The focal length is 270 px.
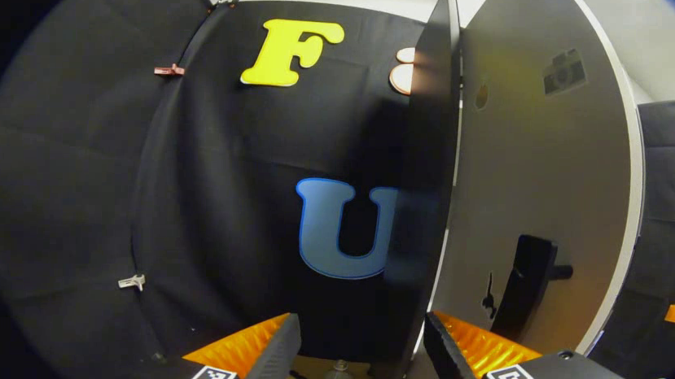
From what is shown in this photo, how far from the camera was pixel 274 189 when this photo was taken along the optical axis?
693mm

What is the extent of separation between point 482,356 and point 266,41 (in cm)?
91.3

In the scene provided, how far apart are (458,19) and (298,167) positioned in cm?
55.3

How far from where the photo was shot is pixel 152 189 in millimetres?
626

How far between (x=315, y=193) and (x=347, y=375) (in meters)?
0.535

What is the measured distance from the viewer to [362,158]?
0.700 m

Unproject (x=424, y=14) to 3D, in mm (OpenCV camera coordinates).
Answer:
(299, -741, 713)

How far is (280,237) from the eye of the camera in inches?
27.30

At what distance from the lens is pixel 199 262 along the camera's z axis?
0.665 m

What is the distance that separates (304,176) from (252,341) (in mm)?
608

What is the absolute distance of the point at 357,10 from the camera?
712 mm

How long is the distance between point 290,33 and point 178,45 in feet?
1.249

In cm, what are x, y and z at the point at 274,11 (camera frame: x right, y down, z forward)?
(-23.9, -70.3, 68.9)

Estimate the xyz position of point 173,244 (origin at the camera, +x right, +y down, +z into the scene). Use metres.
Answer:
(-0.492, 0.180, 0.646)

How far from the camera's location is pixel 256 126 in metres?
0.686

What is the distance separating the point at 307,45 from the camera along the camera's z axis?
699mm

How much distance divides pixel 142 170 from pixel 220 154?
0.843 feet

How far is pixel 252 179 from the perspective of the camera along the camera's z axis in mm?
687
